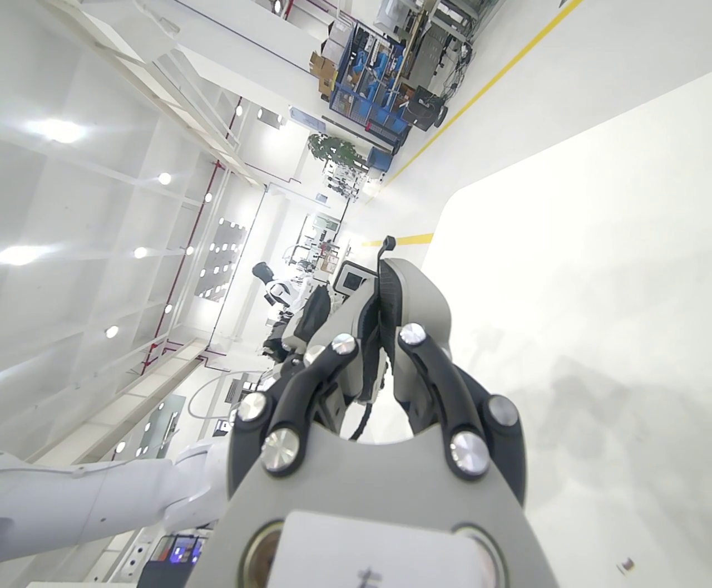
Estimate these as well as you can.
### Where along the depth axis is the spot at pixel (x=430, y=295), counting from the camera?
About 4.1 in from the camera.

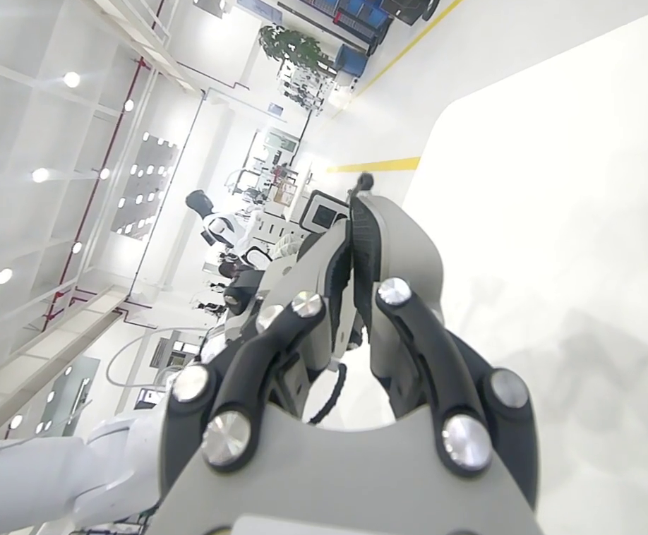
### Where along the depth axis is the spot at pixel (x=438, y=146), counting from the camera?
About 20.9 in from the camera.

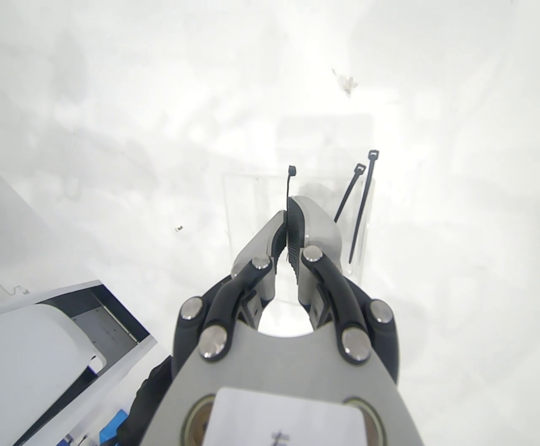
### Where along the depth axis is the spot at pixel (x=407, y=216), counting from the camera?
About 5.2 in from the camera.

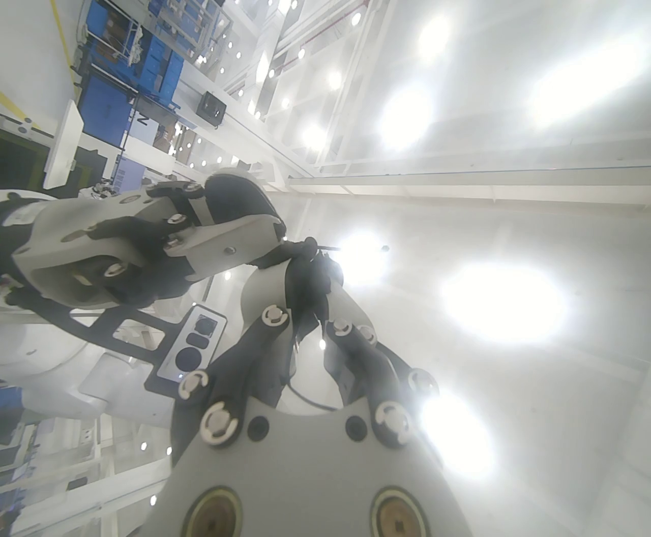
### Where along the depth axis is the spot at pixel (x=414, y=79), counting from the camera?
About 175.3 in from the camera.

